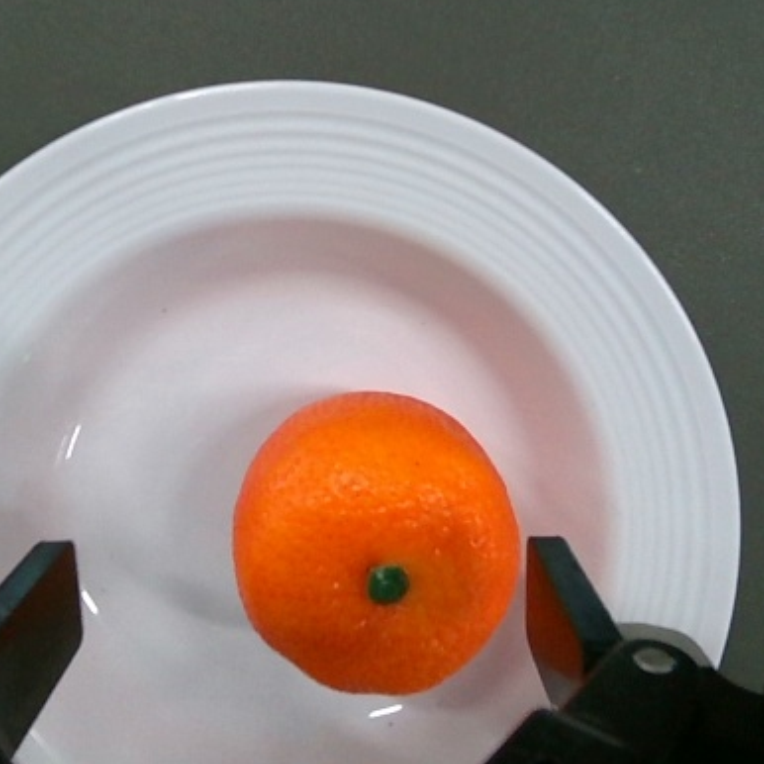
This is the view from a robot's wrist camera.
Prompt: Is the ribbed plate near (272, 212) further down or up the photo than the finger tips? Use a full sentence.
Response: In the photo, the ribbed plate near (272, 212) appears further up.

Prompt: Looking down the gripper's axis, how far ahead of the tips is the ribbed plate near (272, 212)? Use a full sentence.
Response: The forward distance from the fingertips along the gripper's axis to the ribbed plate near (272, 212) is 31mm.

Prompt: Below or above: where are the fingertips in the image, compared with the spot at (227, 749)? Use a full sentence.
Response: The fingertips appear above the spot at (227, 749) in the image.

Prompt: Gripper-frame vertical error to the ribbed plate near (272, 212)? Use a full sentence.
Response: The up/down offset of the ribbed plate near (272, 212) from the tool axis, in the gripper's frame, is 81mm up.

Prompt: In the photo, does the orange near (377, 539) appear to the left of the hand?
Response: Nope

